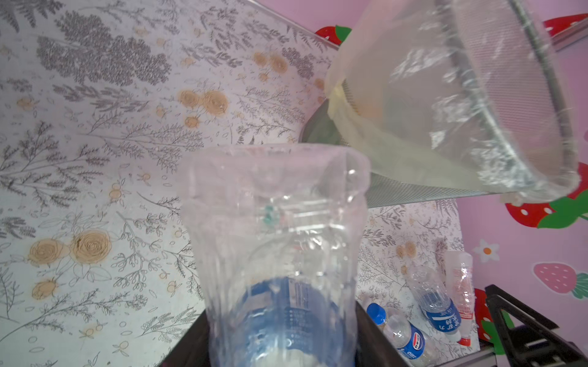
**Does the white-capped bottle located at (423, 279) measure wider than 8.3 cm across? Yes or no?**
no

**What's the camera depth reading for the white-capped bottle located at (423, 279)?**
46.7 cm

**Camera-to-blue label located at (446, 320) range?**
42.3 cm

